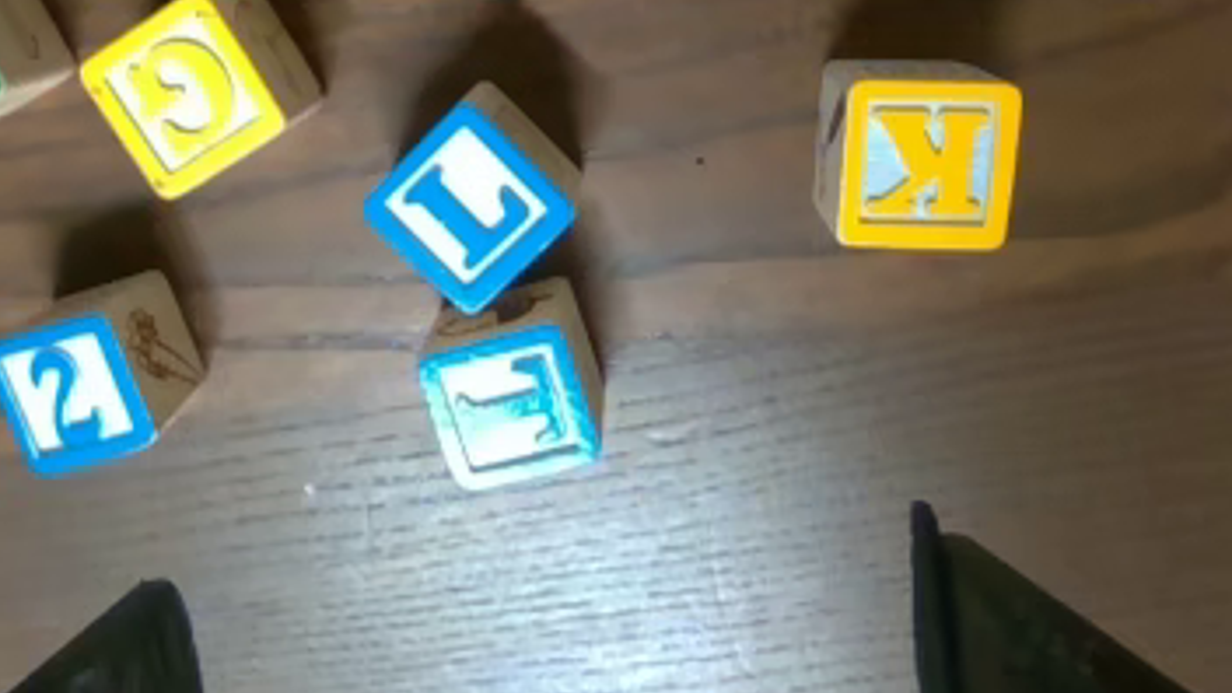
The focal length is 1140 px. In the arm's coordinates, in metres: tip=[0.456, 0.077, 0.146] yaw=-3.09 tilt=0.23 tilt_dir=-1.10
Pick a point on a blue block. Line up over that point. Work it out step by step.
Blue block: at (78, 411)
Going straight down, the gripper lands at: (592, 246)
Gap right in the picture ≈ -0.103 m
Gap up in the picture ≈ -0.031 m
Picture right, in the arm's axes = (cos(yaw), sin(yaw)) = (cos(-3.09), sin(-3.09)) = (-0.999, -0.052)
Picture up, in the arm's axes = (-sin(yaw), cos(yaw)) = (0.052, -0.999)
Move = gap right × picture right + gap up × picture up = -0.103 × (-0.999, -0.052) + (-0.031) × (0.052, -0.999) = (0.101, 0.036) m
New position = tip + move = (0.456, 0.077) + (0.101, 0.036) = (0.557, 0.113) m
Length of the move = √(0.101² + 0.036²) = 0.107 m
Lined up already (within 0.02 m)? 0.107 ≥ 0.02, so no
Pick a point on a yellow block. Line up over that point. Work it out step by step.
Yellow block: at (201, 82)
Going straight down, the gripper lands at: (592, 246)
Gap right in the picture ≈ -0.071 m
Gap up in the picture ≈ 0.037 m
Picture right, in the arm's axes = (cos(yaw), sin(yaw)) = (cos(-3.09), sin(-3.09)) = (-0.999, -0.052)
Picture up, in the arm's axes = (-sin(yaw), cos(yaw)) = (0.052, -0.999)
Move = gap right × picture right + gap up × picture up = -0.071 × (-0.999, -0.052) + 0.037 × (0.052, -0.999) = (0.073, -0.033) m
New position = tip + move = (0.456, 0.077) + (0.073, -0.033) = (0.529, 0.044) m
Length of the move = √(0.073² + (-0.033)²) = 0.080 m
Lined up already (within 0.02 m)? 0.080 ≥ 0.02, so no
